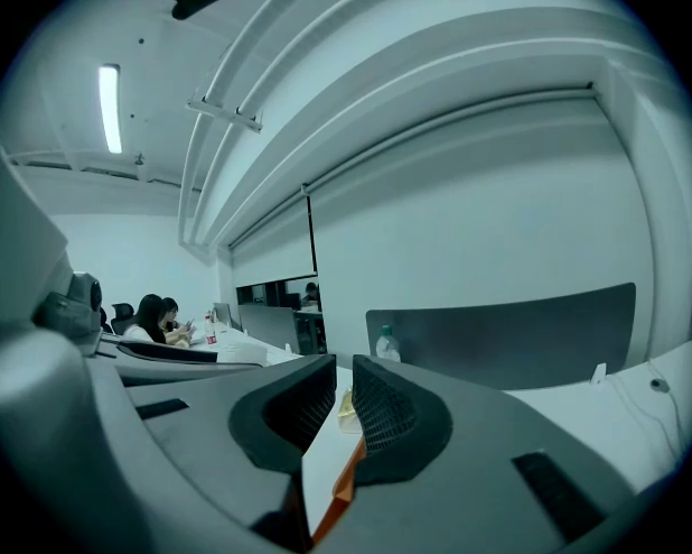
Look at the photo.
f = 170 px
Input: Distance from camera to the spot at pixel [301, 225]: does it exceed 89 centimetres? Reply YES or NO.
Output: YES
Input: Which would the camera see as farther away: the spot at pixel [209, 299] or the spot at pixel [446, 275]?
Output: spot at pixel [209, 299]
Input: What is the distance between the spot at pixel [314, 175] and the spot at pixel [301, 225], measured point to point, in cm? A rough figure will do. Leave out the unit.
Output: 37
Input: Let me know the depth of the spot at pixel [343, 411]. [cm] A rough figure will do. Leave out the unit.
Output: 36
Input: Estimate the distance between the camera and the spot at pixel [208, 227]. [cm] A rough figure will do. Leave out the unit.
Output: 195
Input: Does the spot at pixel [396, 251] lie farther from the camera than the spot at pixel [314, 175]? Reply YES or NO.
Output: NO
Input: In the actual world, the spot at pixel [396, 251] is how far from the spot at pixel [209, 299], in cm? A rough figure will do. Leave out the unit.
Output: 318
